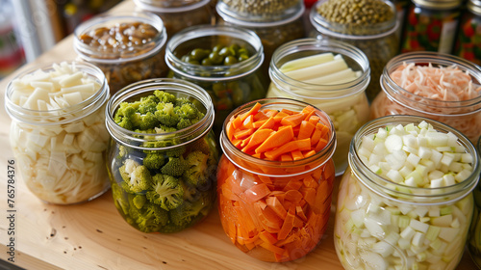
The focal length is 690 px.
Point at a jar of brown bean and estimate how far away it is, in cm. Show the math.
Position in the image: (123, 46)
Opposite edges: (74, 38), (164, 54)
Size in the image = √((164 − 74)² + (54 − 38)²) = 91 px
Actual size ≈ 10.2 cm
Depth = focal length × actual size ÷ size in the image = 690 × 10.2 ÷ 91 = 77.3 cm
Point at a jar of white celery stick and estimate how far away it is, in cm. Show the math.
Position in the image: (60, 131)
Opposite edges: (53, 64), (67, 203)
Size in the image = √((67 − 53)² + (203 − 64)²) = 140 px
Actual size ≈ 14.0 cm
Depth = focal length × actual size ÷ size in the image = 690 × 14.0 ÷ 140 = 69.0 cm
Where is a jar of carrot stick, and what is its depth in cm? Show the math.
Position in the image: (275, 177)
Opposite edges: (271, 260), (281, 98)
Size in the image = √((281 − 271)² + (260 − 98)²) = 162 px
Actual size ≈ 14.7 cm
Depth = focal length × actual size ÷ size in the image = 690 × 14.7 ÷ 162 = 62.6 cm
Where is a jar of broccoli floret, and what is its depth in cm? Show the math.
Position in the image: (162, 153)
Opposite edges: (158, 80), (165, 232)
Size in the image = √((165 − 158)² + (232 − 80)²) = 152 px
Actual size ≈ 14.4 cm
Depth = focal length × actual size ÷ size in the image = 690 × 14.4 ÷ 152 = 65.4 cm
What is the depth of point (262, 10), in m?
0.80
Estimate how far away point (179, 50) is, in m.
0.79
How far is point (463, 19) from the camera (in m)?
0.82
